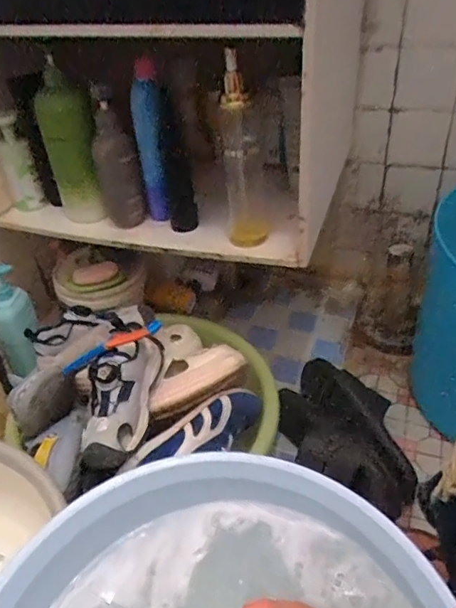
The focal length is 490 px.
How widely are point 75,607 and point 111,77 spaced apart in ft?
2.118

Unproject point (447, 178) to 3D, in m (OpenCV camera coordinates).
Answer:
(0.455, -0.261, 1.020)

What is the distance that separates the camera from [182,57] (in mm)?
630

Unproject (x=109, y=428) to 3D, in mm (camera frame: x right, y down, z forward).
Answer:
(-146, 154, 610)

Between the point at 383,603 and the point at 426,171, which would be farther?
the point at 426,171

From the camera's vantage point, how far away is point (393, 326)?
1.075 m

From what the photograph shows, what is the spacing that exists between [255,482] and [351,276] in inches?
34.02

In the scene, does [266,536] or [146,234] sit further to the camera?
[146,234]

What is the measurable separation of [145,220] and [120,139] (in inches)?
5.24

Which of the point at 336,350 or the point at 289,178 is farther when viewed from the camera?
the point at 336,350

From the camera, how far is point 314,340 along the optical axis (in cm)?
109.1

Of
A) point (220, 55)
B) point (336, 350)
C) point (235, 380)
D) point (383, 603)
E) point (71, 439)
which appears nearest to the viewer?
point (383, 603)

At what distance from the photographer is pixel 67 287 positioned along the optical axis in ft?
3.154

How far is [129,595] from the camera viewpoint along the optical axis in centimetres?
44.8

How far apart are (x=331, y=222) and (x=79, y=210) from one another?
585 millimetres

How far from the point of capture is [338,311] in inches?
47.79

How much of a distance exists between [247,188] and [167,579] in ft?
1.697

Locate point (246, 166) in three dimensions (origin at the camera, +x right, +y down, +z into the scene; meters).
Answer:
(0.026, -0.196, 0.700)

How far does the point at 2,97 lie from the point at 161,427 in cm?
56.8

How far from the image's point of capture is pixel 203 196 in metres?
0.773

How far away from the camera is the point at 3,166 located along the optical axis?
0.846 metres

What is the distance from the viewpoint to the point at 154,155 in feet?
2.485

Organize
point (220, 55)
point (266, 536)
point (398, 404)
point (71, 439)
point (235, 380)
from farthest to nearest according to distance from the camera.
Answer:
1. point (398, 404)
2. point (235, 380)
3. point (71, 439)
4. point (220, 55)
5. point (266, 536)
